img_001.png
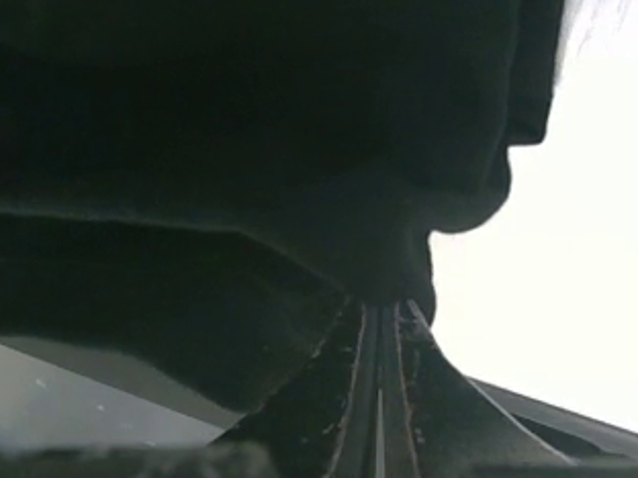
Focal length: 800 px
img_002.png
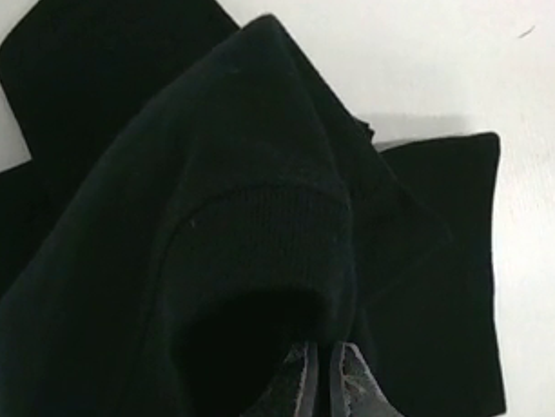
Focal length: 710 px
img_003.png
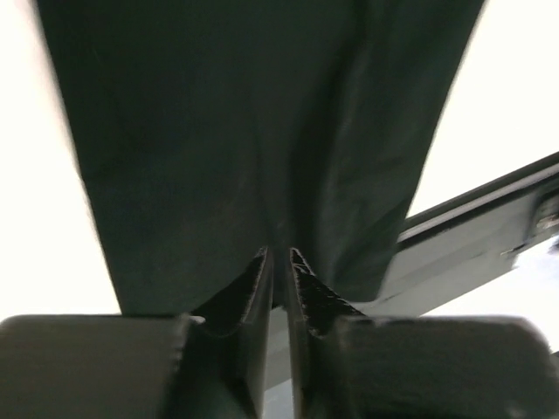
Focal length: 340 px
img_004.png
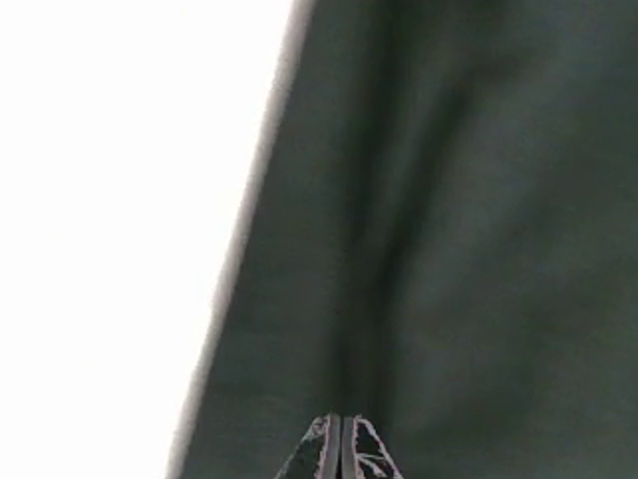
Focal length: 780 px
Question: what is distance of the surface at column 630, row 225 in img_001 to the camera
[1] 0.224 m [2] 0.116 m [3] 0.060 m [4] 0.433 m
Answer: [1] 0.224 m

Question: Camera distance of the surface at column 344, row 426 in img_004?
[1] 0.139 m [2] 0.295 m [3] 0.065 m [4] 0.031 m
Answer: [1] 0.139 m

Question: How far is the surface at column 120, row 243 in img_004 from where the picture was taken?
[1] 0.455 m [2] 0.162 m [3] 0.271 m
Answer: [2] 0.162 m

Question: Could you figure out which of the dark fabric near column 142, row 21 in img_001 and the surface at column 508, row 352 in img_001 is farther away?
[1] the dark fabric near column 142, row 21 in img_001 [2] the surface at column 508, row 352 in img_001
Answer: [2] the surface at column 508, row 352 in img_001

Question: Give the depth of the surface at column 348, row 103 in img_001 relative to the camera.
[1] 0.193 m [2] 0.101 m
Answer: [1] 0.193 m

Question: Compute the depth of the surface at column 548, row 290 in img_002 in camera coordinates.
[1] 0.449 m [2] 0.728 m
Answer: [1] 0.449 m

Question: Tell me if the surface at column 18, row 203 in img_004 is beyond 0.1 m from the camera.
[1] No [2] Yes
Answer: [2] Yes

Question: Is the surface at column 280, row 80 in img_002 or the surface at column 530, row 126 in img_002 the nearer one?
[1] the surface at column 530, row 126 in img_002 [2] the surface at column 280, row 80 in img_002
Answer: [2] the surface at column 280, row 80 in img_002

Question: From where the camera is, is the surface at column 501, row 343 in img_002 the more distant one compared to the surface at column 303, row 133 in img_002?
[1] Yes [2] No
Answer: [1] Yes

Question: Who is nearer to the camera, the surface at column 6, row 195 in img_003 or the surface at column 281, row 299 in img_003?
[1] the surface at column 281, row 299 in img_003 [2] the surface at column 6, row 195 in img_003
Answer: [2] the surface at column 6, row 195 in img_003

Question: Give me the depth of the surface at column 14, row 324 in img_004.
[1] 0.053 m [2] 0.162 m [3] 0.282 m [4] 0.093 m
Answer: [2] 0.162 m

